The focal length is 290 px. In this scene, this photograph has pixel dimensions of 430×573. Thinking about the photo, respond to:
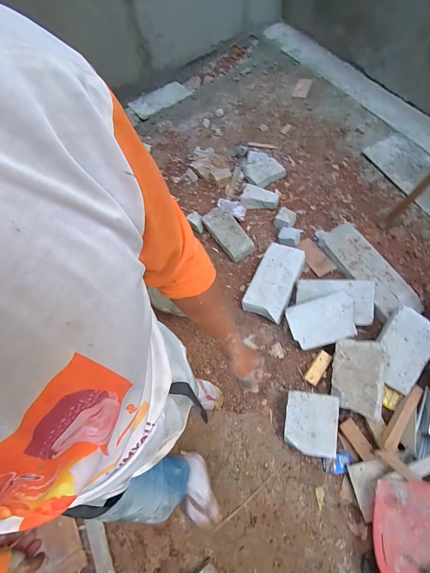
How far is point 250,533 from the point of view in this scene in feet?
3.279

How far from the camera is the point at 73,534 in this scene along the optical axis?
1.065 meters

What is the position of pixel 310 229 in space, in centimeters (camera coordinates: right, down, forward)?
(58.5, -31.6, 165.5)

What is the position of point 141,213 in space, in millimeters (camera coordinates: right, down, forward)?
(-47, -48, 217)

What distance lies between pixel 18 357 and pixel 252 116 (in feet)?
8.674

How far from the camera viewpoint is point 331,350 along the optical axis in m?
1.194

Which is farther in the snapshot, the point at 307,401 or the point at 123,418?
the point at 307,401

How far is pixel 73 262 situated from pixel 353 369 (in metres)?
1.190

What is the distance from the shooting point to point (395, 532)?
2.715 feet

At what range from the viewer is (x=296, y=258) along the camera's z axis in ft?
4.775

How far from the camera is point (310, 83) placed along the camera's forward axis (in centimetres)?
235.4

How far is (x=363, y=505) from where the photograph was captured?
902 mm

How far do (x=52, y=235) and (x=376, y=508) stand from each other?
1.285m

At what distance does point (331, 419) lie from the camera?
100.1cm

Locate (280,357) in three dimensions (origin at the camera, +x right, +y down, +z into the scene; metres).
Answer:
(0.322, 0.345, 1.277)

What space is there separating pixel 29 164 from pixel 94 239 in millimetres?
45

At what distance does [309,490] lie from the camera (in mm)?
999

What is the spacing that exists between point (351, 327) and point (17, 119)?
1283mm

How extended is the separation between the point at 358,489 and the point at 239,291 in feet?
3.390

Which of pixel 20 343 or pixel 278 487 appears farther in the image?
pixel 278 487

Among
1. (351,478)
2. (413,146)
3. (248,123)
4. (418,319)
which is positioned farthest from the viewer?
(248,123)

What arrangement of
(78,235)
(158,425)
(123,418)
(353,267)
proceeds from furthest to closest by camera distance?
(353,267)
(158,425)
(123,418)
(78,235)

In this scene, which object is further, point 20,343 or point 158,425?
point 158,425
